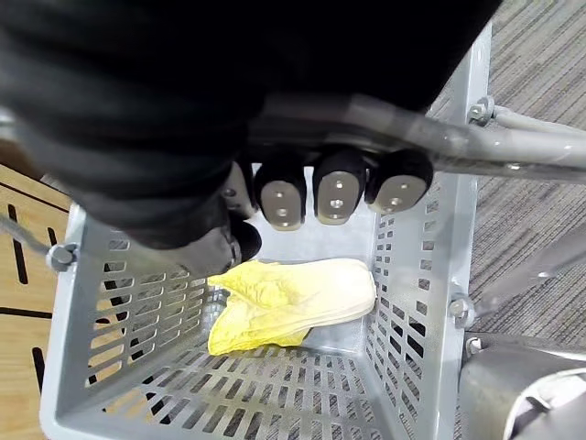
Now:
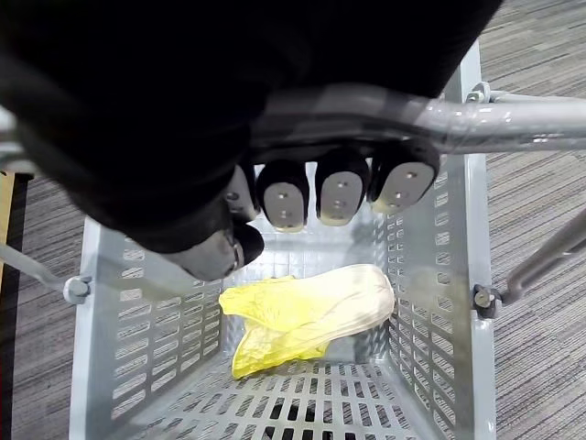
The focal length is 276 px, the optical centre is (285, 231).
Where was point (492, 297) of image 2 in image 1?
moved
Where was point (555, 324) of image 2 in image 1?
out of view
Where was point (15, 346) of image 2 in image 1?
hidden
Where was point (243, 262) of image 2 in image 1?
on the gripper
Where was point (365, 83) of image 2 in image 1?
on the gripper
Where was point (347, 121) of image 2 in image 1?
on the gripper
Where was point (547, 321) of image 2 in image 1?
out of view
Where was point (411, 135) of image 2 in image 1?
on the gripper
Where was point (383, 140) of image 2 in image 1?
on the gripper
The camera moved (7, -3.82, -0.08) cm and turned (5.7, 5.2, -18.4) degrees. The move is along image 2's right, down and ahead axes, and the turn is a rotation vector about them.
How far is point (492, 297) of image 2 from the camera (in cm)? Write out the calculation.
Match in image 1: it moved, so can't triangulate
Estimated depth ≈ 15.3 cm
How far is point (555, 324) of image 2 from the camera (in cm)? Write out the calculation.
Match in image 1: out of view, so can't triangulate
Estimated depth ≈ 58.8 cm
